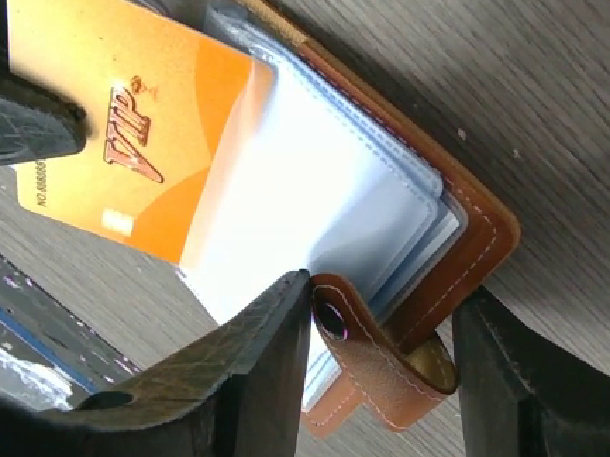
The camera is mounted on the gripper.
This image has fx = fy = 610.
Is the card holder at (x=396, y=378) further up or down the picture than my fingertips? The card holder at (x=396, y=378) is further down in the picture.
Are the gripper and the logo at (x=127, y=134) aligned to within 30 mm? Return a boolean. False
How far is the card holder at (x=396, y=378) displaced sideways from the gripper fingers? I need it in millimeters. About 4 mm right.
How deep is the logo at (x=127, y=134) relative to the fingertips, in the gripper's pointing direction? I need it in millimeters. It's 25 mm.
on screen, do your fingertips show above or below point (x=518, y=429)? The fingertips appear above point (x=518, y=429) in the photo.
